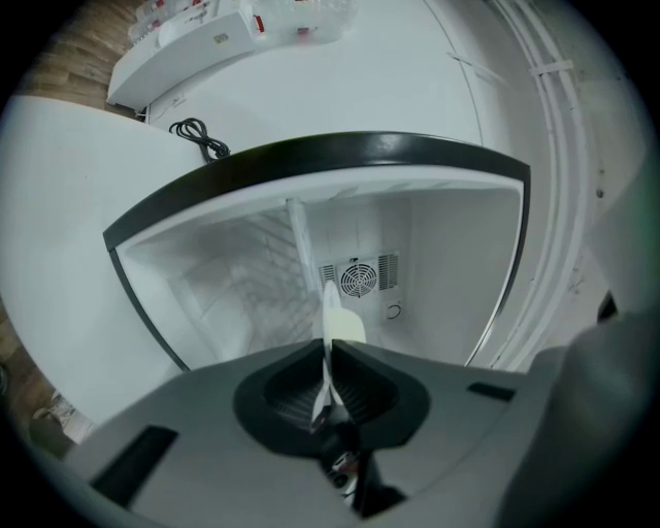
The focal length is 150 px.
how much further is point (231, 254) than point (455, 221) from the cam
Round it.
=> Point (231, 254) is farther by 8 centimeters.
Nearer to camera: point (347, 121), or point (431, 183)?
=> Point (431, 183) is the nearer one.
is point (283, 215) nearer to camera compared to point (289, 320)
=> yes
Quick one: depth of point (458, 176)? Round it.
=> That's 8 centimeters.
